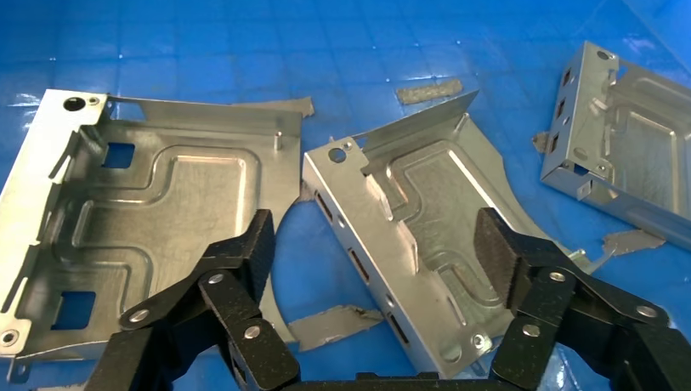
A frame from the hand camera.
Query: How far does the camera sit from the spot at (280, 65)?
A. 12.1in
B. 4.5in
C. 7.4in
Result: A.
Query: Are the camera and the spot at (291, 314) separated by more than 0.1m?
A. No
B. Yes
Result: B.
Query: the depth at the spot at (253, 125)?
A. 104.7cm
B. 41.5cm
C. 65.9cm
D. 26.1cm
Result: D.
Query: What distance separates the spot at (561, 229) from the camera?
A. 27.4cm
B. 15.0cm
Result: A.
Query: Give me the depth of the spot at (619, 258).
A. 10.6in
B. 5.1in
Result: A.
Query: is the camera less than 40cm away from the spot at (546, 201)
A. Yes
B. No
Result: A.
